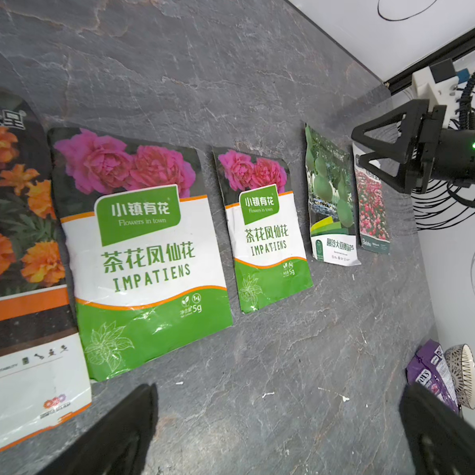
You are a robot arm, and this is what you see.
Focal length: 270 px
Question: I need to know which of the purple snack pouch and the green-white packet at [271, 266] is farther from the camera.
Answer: purple snack pouch

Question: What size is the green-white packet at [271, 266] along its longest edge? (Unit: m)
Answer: 0.143

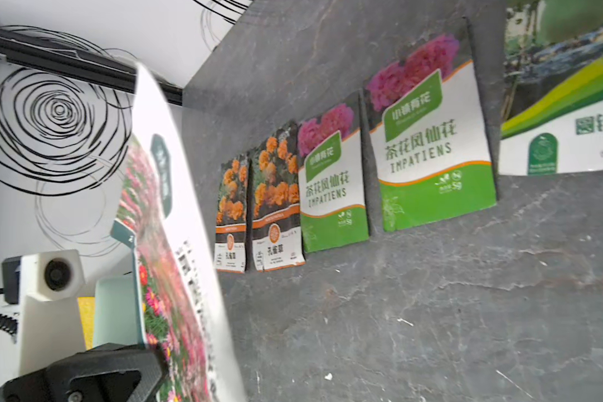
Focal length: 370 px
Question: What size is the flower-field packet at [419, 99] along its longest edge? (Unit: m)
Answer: 0.143

